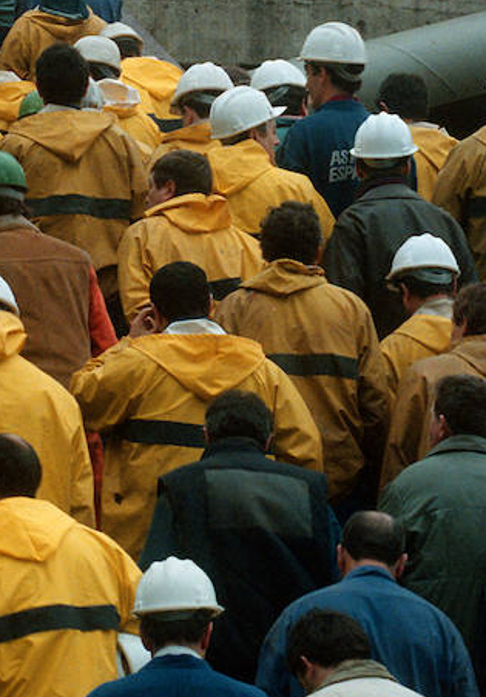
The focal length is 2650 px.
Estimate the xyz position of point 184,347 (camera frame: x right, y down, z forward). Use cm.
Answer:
(-18, 0, 832)

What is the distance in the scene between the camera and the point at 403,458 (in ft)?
29.6

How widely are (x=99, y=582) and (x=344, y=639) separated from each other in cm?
66

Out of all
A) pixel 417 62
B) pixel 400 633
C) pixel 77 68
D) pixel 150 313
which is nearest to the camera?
pixel 400 633

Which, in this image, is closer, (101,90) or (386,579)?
(386,579)

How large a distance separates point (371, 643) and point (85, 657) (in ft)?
2.59

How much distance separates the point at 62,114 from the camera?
10174mm

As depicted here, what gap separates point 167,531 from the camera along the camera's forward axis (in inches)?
303

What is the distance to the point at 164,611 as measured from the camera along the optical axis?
6560 millimetres

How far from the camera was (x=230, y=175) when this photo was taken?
1049cm

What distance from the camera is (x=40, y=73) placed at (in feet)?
33.9

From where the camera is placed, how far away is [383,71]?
16.0m

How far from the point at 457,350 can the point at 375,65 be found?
7.30m

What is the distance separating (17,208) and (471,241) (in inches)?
106

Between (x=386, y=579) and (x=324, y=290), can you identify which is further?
(x=324, y=290)

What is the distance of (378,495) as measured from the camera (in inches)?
370

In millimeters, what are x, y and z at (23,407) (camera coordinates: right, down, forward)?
(-645, 175, 7814)

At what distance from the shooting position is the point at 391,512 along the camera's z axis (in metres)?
8.04

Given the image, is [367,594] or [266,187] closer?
[367,594]

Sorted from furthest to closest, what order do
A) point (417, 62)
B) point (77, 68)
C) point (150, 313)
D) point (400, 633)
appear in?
point (417, 62)
point (77, 68)
point (150, 313)
point (400, 633)

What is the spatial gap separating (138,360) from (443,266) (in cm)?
174

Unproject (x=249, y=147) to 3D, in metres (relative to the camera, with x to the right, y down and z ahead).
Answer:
(0.02, -0.80, 10.53)

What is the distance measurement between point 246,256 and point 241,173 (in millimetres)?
796
